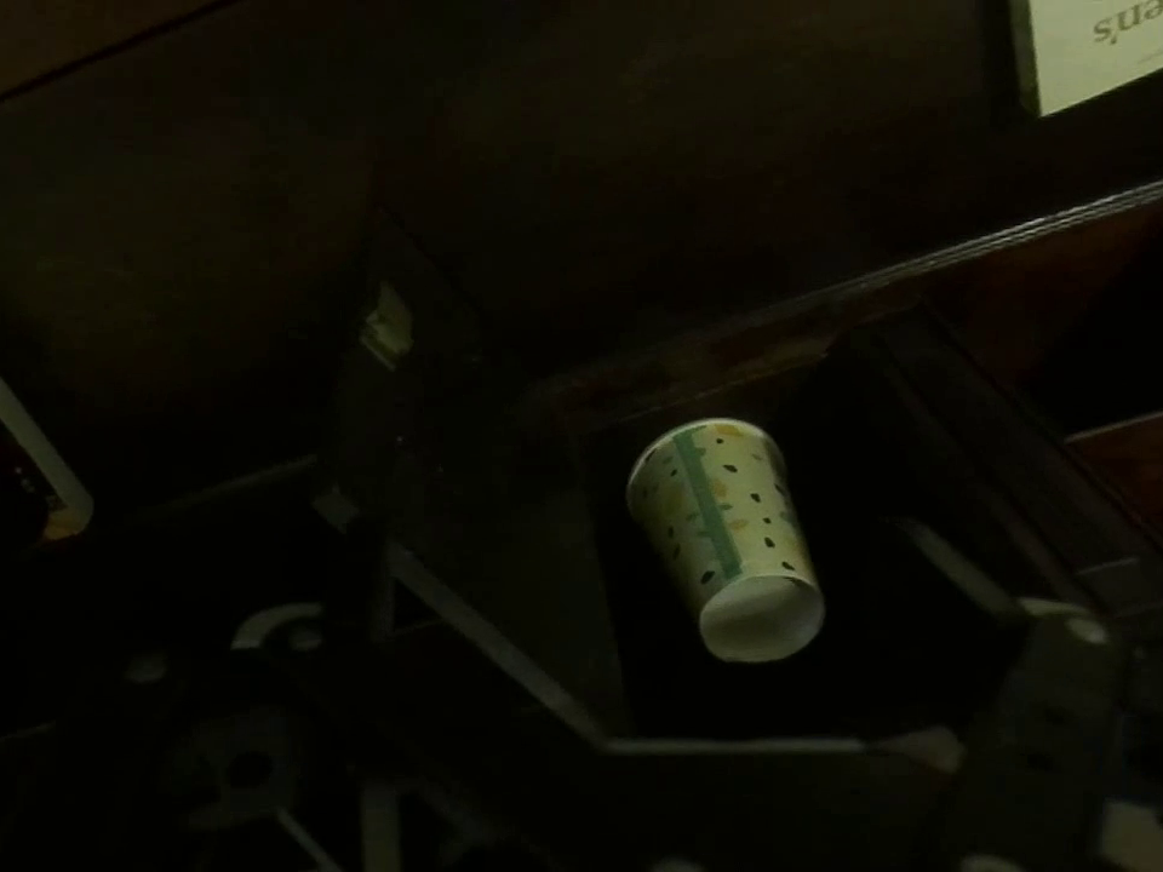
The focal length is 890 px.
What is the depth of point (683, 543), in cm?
42.9
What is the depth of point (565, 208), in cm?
42.4
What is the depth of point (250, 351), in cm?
46.7
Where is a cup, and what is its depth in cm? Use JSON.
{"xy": [708, 498], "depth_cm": 43.2}
